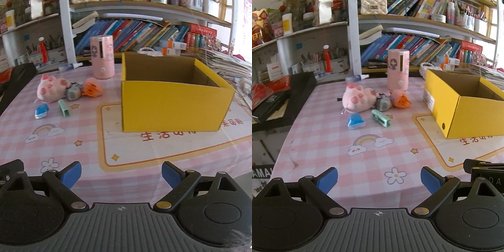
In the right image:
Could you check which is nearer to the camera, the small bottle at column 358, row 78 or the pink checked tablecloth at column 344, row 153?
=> The pink checked tablecloth.
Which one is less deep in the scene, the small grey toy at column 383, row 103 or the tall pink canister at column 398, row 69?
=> The small grey toy.
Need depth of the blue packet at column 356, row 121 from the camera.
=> 0.362 metres.
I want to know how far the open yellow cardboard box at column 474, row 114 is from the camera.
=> 0.288 metres.
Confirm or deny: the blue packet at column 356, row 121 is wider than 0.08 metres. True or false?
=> False.
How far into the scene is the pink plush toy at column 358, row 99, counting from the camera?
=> 0.384 metres.
